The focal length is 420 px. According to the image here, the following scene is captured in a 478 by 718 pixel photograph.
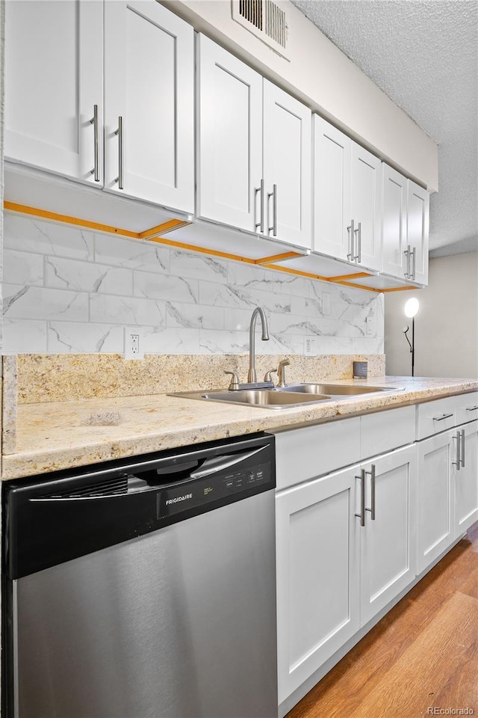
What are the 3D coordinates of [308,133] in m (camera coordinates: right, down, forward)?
(0.31, -0.99, 1.85)

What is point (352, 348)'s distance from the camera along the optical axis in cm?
283

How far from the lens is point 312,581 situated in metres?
1.26

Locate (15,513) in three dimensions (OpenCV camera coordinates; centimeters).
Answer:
(-36, 25, 68)

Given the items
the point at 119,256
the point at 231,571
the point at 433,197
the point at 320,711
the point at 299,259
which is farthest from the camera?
the point at 433,197

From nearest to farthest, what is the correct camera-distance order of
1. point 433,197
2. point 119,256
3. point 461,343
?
1. point 119,256
2. point 433,197
3. point 461,343

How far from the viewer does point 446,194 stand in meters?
3.73

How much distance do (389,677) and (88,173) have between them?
1833 millimetres

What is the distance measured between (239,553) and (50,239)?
1.16 metres

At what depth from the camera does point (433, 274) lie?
237 inches

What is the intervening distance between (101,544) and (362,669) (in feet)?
3.95

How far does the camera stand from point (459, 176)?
3373 millimetres

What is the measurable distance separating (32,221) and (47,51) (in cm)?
50

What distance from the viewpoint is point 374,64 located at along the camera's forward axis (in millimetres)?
2117

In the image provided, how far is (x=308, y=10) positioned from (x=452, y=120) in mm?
1308

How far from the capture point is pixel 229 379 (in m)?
1.99

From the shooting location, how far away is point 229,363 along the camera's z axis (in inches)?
78.4

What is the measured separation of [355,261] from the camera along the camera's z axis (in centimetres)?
211

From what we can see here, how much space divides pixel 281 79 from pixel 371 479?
5.23 feet

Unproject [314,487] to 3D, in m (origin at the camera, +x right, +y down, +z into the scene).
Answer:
(0.23, 0.39, 1.27)

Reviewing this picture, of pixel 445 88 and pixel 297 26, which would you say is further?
pixel 445 88

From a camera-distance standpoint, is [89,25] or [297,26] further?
[297,26]

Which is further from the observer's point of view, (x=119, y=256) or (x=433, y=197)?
(x=433, y=197)
